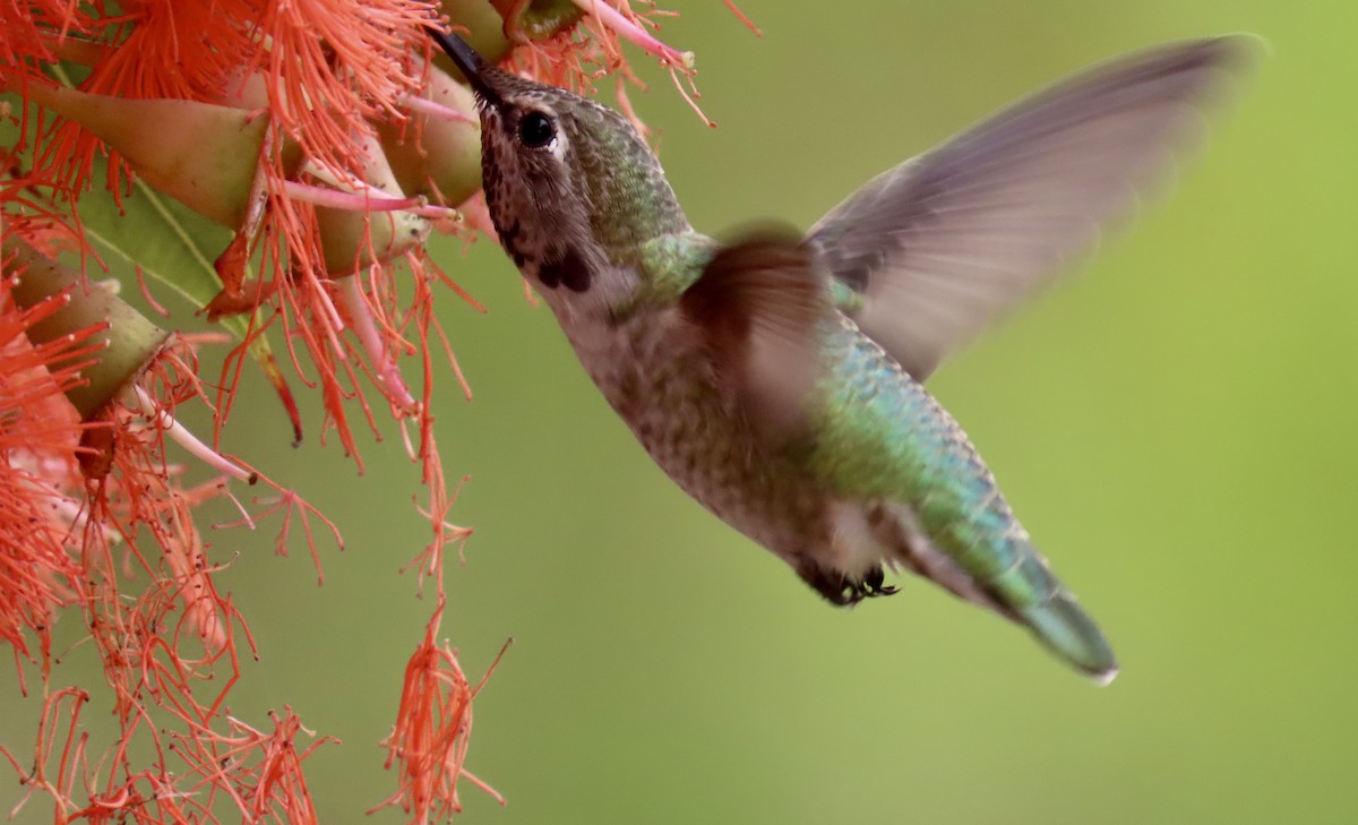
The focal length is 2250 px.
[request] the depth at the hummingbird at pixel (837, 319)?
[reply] 0.229 meters
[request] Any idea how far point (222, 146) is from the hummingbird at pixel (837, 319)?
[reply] 0.073 meters
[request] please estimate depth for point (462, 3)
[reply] 0.199 meters
